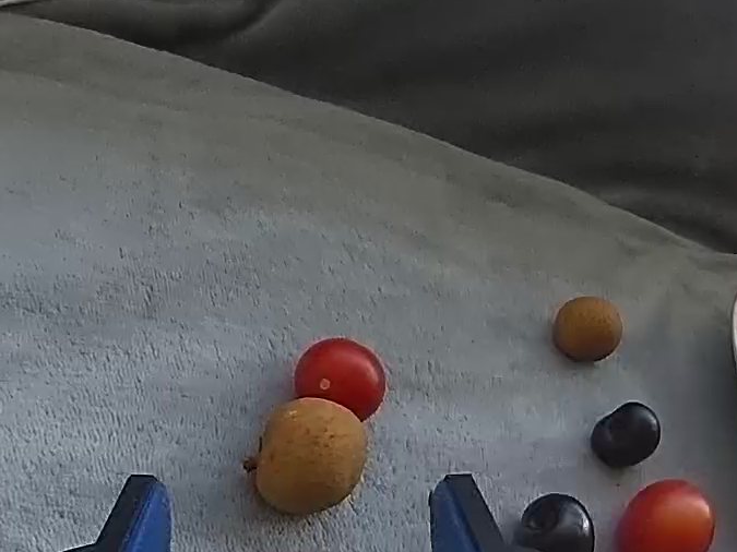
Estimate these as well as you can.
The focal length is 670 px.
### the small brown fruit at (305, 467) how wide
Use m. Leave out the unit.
0.026

